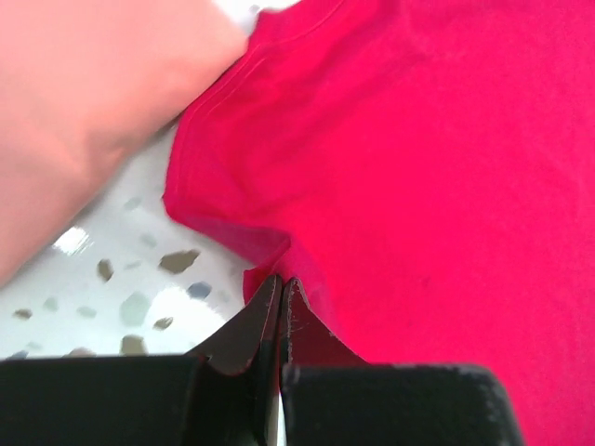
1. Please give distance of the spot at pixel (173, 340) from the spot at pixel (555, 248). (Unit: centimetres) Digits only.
37.7
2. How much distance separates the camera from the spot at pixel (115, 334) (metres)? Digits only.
0.237
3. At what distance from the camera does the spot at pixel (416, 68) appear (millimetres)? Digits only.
288
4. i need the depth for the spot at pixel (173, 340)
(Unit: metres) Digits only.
0.250
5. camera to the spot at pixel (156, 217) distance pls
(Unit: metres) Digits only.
0.237
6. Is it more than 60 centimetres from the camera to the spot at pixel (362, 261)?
no
